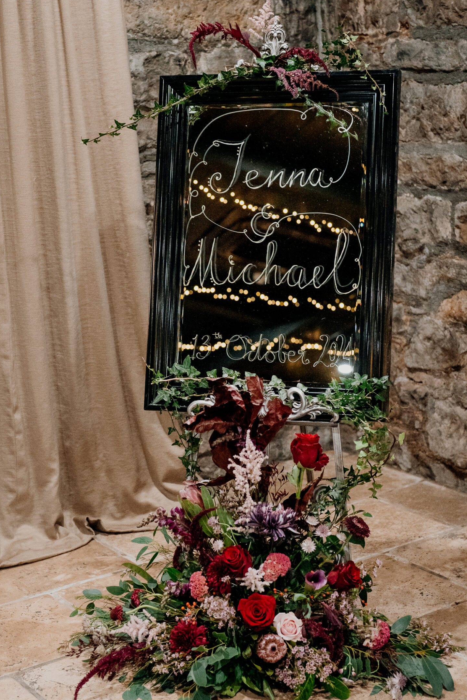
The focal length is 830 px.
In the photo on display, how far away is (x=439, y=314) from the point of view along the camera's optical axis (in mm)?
3006

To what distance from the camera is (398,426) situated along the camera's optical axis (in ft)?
10.5

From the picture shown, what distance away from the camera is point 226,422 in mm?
1907

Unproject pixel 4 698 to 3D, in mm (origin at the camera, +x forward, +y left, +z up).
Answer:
(1827, 503, -766)

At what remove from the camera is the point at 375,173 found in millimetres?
2036

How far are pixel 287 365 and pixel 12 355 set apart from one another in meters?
0.93

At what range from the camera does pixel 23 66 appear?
2501 mm

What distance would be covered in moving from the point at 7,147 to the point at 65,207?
0.81 ft

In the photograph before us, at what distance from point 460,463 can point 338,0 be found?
182 cm

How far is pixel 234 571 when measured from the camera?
1.79m

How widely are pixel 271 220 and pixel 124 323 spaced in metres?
0.82

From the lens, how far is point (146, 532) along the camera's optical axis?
2698mm

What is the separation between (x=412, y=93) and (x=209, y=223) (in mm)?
1247

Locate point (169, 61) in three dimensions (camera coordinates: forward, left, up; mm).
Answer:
(2901, 223, 1011)

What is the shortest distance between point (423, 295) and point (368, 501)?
0.78 m

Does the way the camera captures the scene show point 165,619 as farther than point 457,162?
No

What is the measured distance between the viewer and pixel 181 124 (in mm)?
2150

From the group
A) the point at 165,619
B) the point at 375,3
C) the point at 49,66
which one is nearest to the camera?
the point at 165,619

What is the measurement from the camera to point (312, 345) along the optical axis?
2078 millimetres

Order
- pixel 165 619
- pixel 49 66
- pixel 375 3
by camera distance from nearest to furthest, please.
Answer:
pixel 165 619
pixel 49 66
pixel 375 3

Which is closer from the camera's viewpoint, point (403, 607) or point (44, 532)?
point (403, 607)

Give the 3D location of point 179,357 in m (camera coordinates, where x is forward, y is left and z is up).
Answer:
(2.16, 0.14, -0.02)

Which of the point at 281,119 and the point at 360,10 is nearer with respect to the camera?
the point at 281,119
